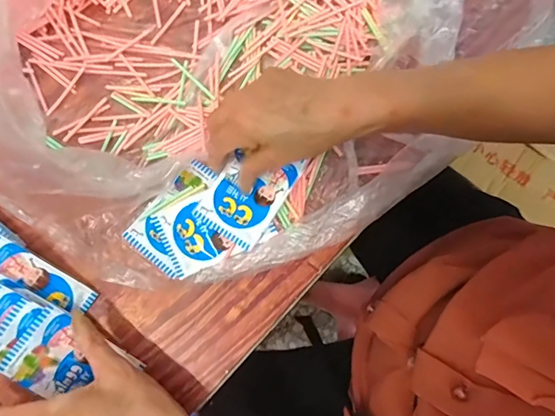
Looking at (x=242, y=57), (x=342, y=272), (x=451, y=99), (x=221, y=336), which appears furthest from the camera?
(x=342, y=272)

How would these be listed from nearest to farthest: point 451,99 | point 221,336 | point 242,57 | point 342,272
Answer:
point 451,99
point 221,336
point 242,57
point 342,272

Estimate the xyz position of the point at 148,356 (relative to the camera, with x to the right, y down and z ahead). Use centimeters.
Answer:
(-12.0, 13.8, 39.0)

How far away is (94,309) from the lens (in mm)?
398

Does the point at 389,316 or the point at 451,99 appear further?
the point at 389,316

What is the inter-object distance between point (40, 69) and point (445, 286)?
462 millimetres

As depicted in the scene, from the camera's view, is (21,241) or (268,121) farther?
(21,241)

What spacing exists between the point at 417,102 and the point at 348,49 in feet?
0.508

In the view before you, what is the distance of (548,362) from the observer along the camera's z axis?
214mm

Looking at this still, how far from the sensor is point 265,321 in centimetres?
40.2

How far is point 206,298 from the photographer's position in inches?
15.86

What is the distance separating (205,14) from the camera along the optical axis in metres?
0.454

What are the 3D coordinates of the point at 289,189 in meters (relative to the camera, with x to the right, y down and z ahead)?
(0.011, -0.018, 0.407)

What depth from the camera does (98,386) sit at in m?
0.320

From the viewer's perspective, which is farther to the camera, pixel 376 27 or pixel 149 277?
pixel 376 27

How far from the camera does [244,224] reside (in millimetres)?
407

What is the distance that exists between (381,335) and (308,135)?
212 mm

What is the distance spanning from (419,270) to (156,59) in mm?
347

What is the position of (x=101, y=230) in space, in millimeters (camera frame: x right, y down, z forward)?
(-171, 22, 407)

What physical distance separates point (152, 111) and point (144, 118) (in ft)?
0.034

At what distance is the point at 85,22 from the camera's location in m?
0.441

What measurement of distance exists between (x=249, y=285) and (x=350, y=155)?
0.161 meters

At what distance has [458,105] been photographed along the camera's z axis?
1.052 feet
